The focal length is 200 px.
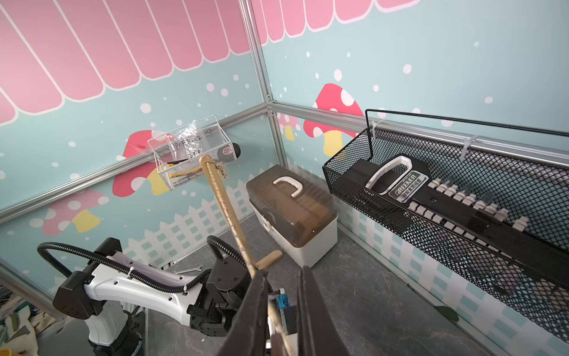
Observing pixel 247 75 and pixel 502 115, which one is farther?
pixel 247 75

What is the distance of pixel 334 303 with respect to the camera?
57.4cm

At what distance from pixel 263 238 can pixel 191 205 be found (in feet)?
1.124

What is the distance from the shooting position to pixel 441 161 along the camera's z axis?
0.362 metres

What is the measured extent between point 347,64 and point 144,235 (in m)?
0.930

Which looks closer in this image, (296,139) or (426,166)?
(426,166)

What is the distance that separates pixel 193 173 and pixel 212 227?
0.365 metres

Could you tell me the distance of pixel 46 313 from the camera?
0.700 metres

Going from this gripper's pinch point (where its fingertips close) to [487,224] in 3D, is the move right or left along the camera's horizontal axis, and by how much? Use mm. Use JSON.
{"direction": "right", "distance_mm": 276}

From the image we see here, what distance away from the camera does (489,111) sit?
31.3 cm

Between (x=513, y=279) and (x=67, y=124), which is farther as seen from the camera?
(x=67, y=124)

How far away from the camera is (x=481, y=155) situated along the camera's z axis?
30.7 cm

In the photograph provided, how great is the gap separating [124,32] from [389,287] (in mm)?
1051

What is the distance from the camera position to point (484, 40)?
11.36 inches

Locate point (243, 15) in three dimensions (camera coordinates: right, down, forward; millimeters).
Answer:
(-133, -537, 730)

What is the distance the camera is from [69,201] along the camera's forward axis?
655mm

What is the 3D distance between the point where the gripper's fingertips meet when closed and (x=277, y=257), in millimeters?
680

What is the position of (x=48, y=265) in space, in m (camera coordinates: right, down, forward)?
(-0.793, 0.299, 0.680)

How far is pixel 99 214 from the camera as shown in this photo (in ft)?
2.324

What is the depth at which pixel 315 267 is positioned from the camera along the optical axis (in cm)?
67.4

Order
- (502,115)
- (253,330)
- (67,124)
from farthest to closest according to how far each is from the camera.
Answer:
(67,124), (502,115), (253,330)

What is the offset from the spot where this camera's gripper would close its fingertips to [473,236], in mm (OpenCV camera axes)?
(259, 31, 176)

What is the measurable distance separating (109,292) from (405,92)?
656 millimetres

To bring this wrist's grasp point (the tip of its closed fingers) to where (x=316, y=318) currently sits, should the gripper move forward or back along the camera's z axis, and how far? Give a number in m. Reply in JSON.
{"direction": "back", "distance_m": 0.024}

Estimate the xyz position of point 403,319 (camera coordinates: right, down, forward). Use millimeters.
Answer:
(318, 352, 511)

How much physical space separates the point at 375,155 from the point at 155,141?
70.9 centimetres

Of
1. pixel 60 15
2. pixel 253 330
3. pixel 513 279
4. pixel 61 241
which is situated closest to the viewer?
pixel 253 330
